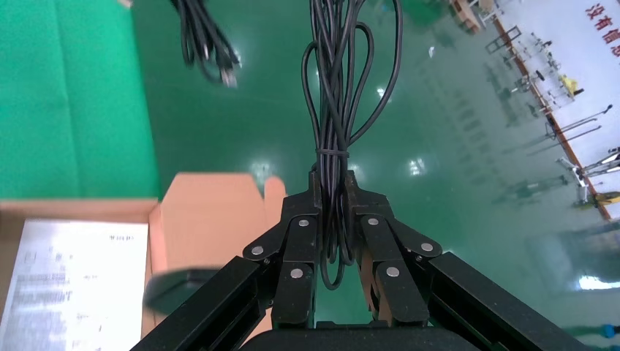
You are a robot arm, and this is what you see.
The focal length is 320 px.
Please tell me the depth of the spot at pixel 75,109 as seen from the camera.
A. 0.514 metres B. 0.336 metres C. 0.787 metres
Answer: A
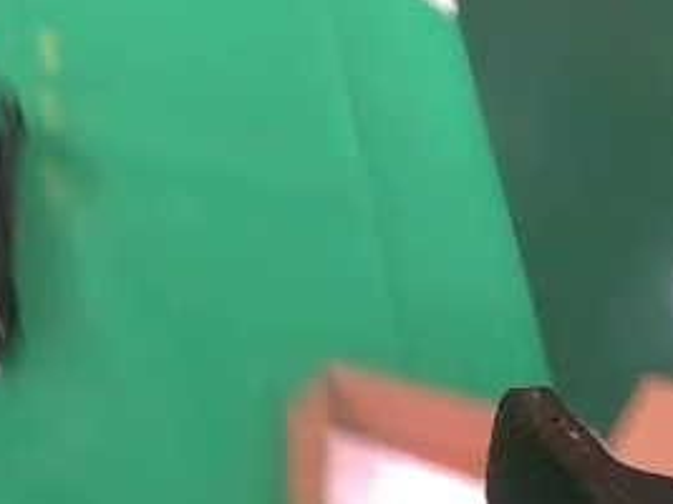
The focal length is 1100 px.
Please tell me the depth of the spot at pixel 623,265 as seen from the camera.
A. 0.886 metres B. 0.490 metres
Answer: A
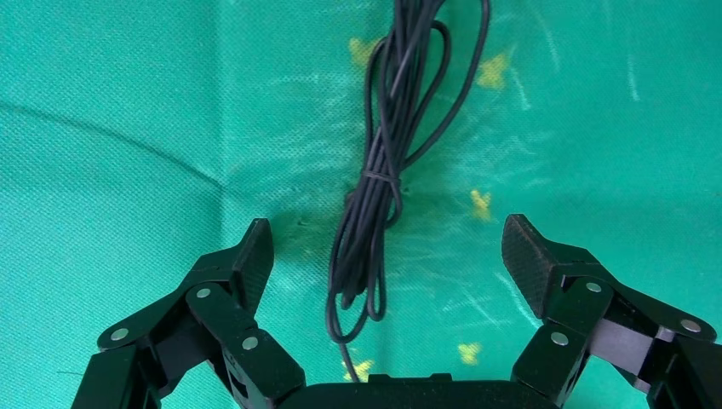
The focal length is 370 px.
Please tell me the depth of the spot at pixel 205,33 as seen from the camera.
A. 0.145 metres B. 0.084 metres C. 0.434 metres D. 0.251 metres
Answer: A
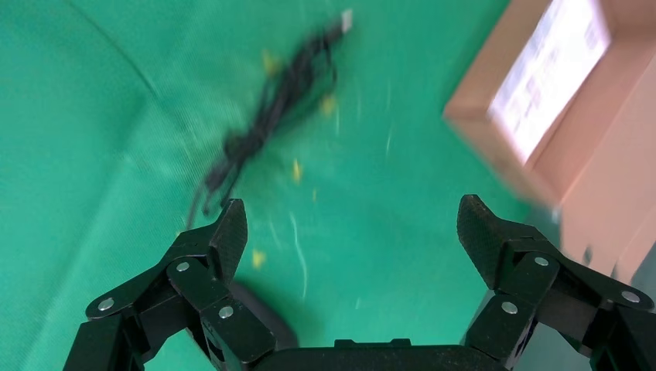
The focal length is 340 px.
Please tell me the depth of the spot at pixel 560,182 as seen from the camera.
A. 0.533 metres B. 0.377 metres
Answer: B
